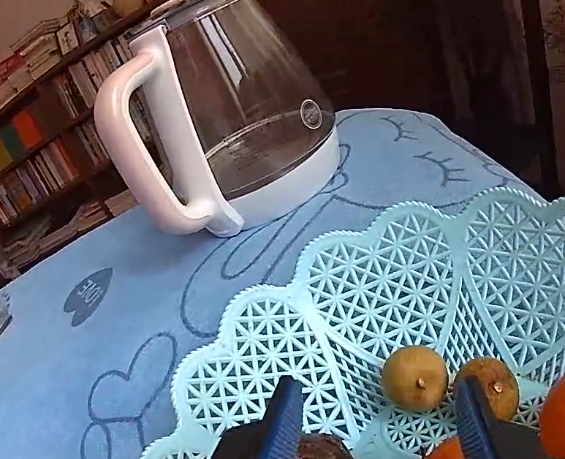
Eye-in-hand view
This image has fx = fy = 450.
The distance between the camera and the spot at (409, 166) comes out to 332 millimetres.
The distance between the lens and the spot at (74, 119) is 1868 millimetres.
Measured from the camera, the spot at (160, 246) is 406 millimetres away.
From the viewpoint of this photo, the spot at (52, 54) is 1695 millimetres away.
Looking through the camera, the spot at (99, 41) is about 1684 millimetres away.
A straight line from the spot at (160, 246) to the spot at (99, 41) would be 1663 millimetres long.
